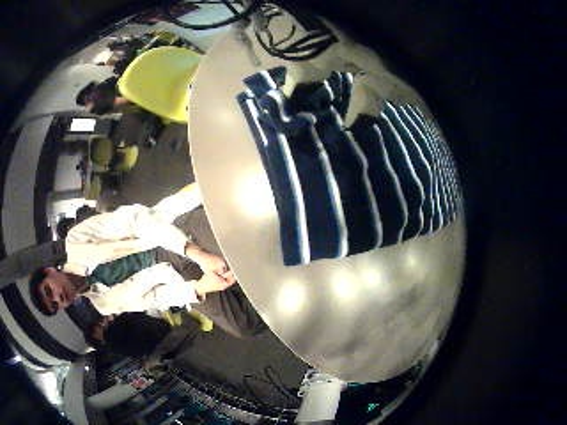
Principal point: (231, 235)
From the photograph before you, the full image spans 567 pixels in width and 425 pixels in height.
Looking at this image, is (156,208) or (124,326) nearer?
(156,208)

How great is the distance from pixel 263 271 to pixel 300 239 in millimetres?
67

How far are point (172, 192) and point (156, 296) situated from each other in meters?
1.124

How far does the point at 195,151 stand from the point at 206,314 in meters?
0.578

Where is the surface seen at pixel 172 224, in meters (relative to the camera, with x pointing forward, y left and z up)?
(0.458, 0.212, 0.042)

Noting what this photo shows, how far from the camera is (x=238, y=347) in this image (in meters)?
1.234

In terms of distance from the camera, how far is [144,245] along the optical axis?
46.5cm

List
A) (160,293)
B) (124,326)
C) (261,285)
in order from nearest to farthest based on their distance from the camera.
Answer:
1. (261,285)
2. (160,293)
3. (124,326)

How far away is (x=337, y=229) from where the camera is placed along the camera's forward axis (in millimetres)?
73

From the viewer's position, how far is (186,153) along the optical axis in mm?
1112

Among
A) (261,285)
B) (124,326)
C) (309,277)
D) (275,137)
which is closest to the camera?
(275,137)

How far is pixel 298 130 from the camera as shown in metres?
0.077

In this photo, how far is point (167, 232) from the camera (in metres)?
0.426

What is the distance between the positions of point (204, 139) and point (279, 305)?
0.723ft

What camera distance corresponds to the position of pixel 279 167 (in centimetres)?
9.5

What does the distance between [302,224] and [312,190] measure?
0.084 ft

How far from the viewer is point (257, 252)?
0.136 meters

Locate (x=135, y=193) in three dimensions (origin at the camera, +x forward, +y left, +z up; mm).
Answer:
(1807, 1548, 679)

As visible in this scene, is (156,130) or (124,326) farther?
(156,130)

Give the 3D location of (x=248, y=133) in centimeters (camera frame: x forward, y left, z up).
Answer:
(11.4, -1.8, 10.4)

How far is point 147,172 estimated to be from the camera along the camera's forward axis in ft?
5.001

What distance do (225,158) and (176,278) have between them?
0.528 meters

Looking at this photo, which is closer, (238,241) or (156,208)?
(238,241)
